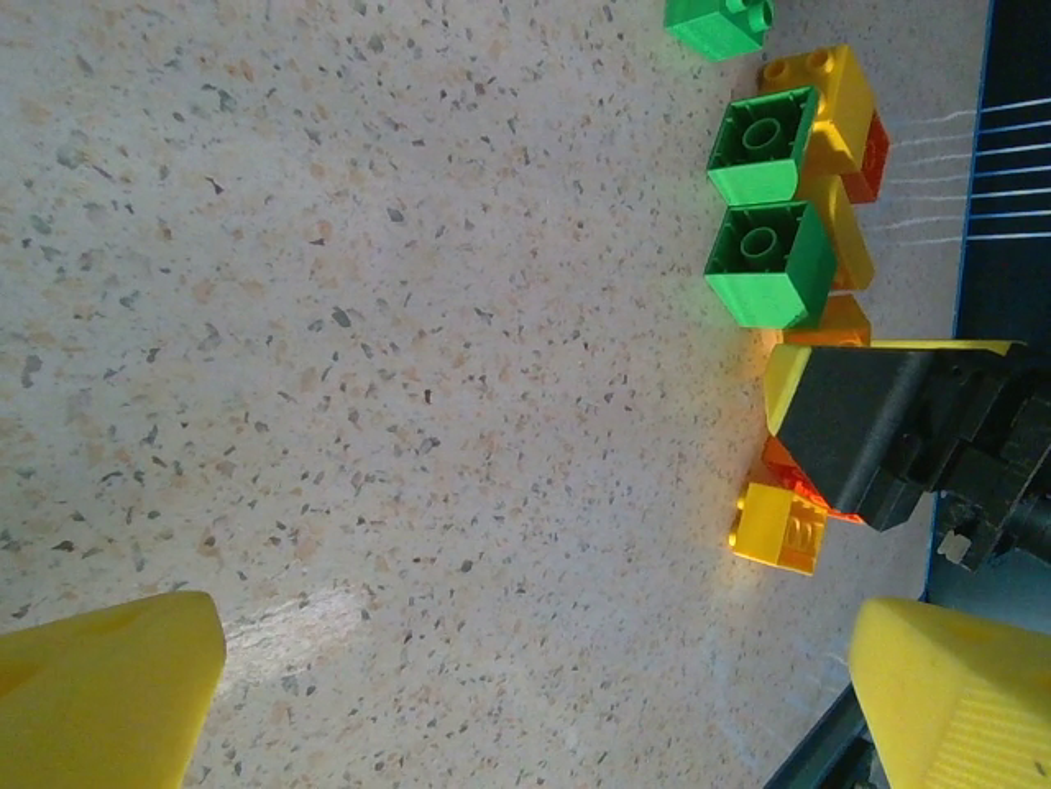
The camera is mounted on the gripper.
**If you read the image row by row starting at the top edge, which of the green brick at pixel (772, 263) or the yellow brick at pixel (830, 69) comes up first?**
The yellow brick

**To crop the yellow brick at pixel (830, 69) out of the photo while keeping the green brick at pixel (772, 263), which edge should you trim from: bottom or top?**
Top

